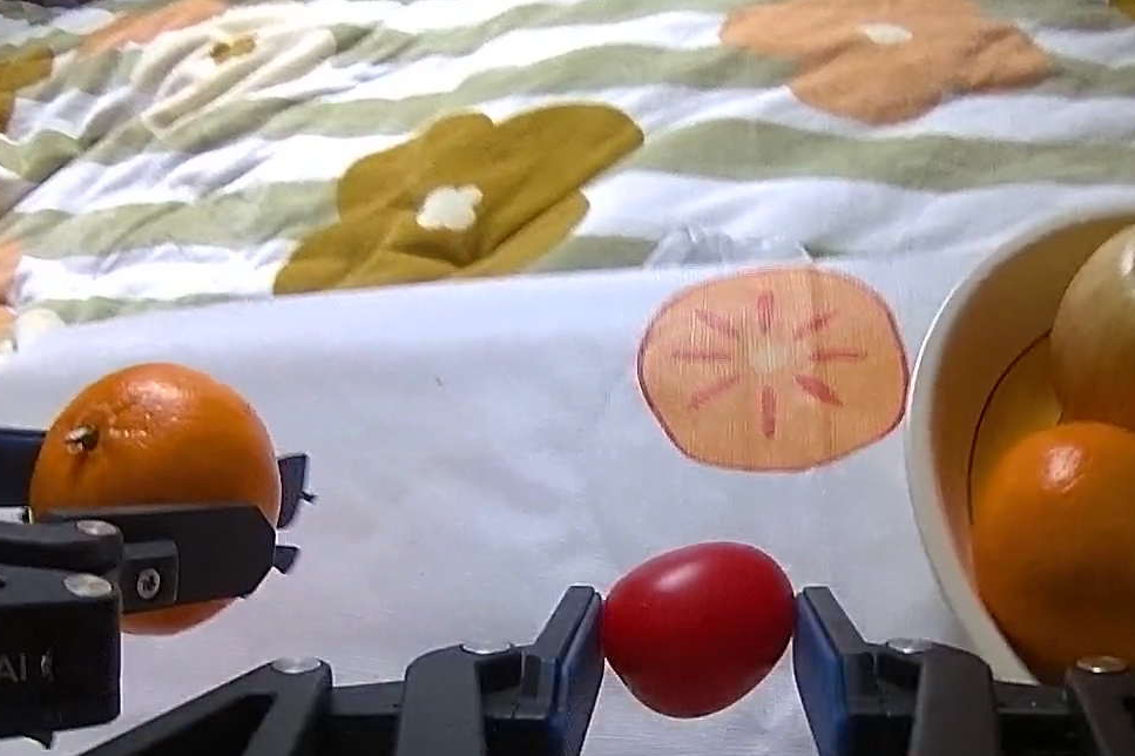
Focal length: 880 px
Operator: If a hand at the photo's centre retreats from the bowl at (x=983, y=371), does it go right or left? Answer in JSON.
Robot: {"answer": "left"}
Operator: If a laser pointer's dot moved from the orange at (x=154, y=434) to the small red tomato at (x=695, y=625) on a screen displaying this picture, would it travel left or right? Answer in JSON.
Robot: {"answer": "right"}
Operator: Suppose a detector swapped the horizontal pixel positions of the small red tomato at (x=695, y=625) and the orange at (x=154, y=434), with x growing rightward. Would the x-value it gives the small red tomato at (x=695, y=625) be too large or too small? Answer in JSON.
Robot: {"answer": "too small"}
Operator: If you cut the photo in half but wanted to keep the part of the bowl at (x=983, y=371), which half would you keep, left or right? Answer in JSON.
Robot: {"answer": "right"}
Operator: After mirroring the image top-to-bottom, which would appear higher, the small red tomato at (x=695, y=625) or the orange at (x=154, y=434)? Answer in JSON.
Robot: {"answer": "the small red tomato"}
